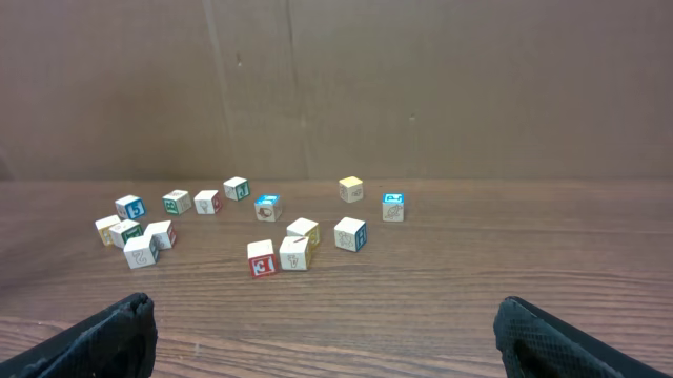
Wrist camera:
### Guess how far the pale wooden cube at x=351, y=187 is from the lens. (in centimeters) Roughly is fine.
54

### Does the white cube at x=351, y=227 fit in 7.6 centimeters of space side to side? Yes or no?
Yes

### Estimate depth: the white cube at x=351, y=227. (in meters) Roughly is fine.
0.43

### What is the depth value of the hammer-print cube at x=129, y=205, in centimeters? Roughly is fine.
54

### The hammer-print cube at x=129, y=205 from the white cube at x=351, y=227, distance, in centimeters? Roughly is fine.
36

